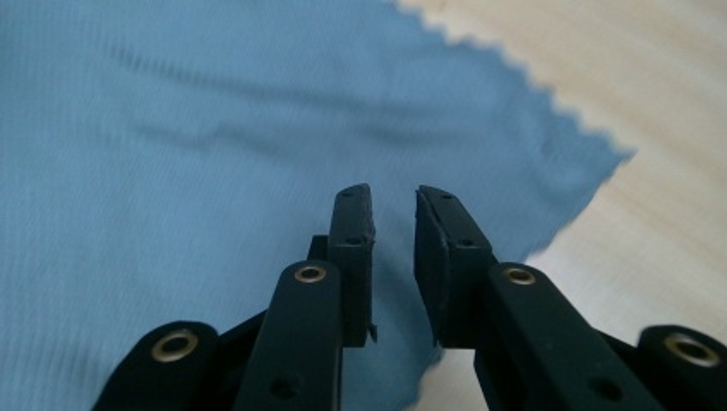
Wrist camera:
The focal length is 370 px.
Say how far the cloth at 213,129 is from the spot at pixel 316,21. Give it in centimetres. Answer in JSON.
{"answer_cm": 6.6}
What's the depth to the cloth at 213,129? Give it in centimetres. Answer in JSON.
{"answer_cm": 13.8}
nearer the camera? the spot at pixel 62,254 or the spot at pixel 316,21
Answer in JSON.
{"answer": "spot at pixel 62,254"}
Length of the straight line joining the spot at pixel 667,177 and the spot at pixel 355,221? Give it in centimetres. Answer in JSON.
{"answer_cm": 12.9}
